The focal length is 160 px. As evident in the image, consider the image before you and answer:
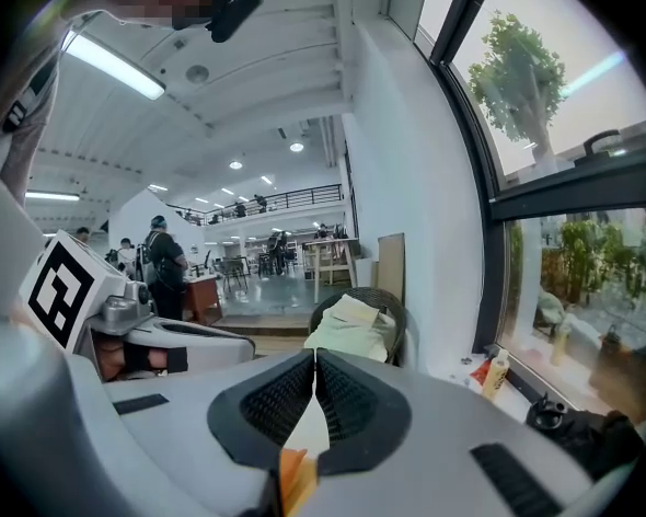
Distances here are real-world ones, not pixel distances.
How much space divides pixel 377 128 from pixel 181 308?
8.169 ft

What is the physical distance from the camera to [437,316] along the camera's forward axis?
57.9 centimetres

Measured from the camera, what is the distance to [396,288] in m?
1.01

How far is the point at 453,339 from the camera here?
571 millimetres

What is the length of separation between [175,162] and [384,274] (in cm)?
336.0

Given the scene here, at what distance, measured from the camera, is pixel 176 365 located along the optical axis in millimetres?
75

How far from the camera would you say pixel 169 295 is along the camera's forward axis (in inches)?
50.74

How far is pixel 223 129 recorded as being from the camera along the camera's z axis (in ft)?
5.56

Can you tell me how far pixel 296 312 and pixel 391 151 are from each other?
5.889ft

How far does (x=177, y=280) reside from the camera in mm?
1387

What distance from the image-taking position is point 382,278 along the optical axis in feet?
4.48

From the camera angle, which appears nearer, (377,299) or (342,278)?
(377,299)

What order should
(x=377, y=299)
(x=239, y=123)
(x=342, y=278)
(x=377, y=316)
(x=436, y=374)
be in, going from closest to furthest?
(x=436, y=374)
(x=377, y=316)
(x=377, y=299)
(x=239, y=123)
(x=342, y=278)

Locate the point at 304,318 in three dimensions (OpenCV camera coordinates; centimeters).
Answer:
(-19.5, 65.3, 172.9)

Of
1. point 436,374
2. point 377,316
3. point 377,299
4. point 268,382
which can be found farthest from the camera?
point 377,299

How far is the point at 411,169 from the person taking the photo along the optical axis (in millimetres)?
659

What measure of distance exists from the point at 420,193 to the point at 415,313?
1.906 ft

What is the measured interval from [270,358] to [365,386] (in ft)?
0.18

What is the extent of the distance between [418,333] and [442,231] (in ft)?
1.64

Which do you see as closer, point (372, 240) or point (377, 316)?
point (377, 316)

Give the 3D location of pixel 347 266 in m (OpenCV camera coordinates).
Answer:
(0.277, 0.092, 1.837)

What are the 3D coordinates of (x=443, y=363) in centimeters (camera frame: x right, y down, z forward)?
(55.8, 46.7, 57.7)

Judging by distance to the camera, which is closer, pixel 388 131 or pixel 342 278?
pixel 388 131
